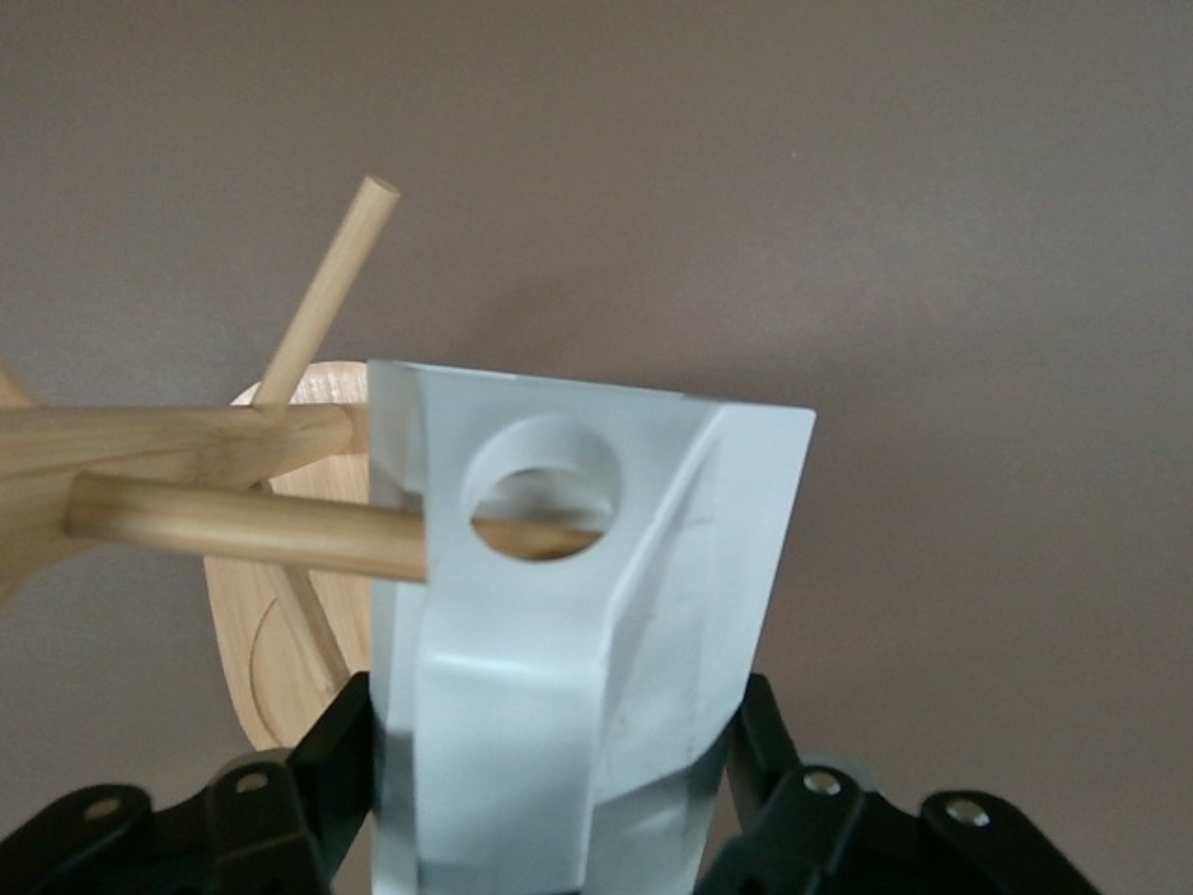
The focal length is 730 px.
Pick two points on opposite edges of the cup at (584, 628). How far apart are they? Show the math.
Real size: about 8.2 cm
Edge pixels: (373, 628), (761, 628)
Size in pixels = 761 - 373 = 388 px
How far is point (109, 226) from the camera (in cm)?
32.9
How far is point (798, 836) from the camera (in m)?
0.098
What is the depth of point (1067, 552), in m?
0.432
